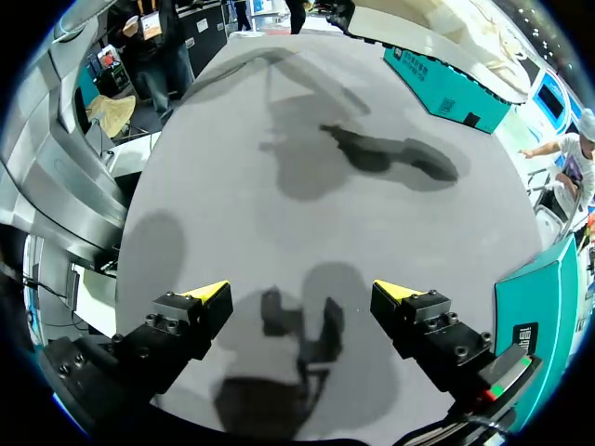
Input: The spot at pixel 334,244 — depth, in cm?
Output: 23.0 cm
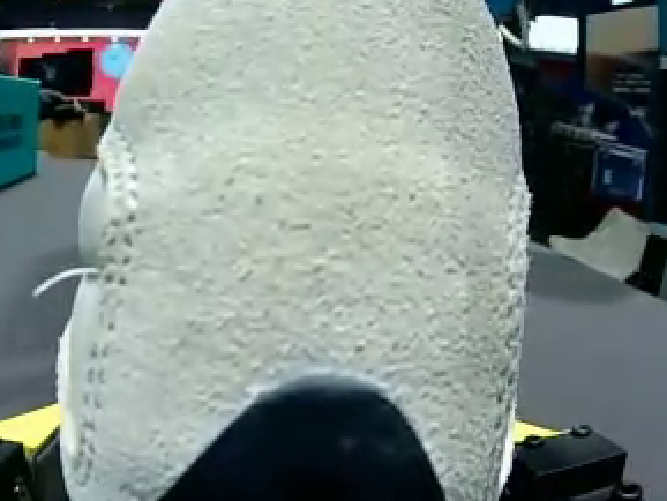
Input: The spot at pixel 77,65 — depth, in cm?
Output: 438.0 cm
